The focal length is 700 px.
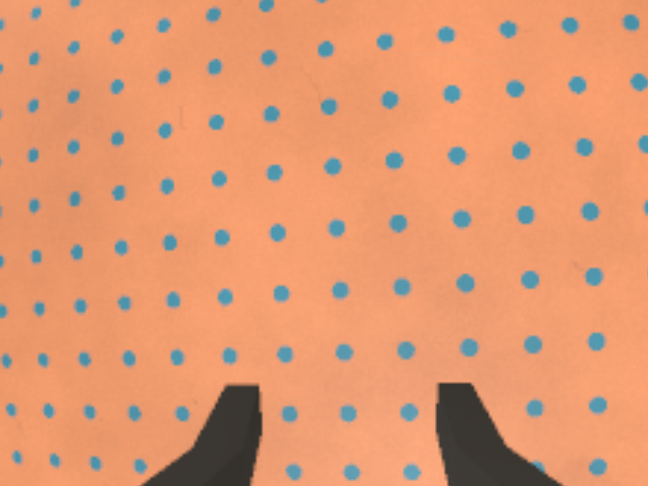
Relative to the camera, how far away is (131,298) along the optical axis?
0.162m

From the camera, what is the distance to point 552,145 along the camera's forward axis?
138mm

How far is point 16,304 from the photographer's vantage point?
0.563 ft

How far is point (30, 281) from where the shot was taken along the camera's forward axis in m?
0.170

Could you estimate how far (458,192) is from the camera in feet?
0.468

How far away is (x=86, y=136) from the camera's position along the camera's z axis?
167mm

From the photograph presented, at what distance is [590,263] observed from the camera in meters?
0.135

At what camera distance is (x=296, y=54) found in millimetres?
153
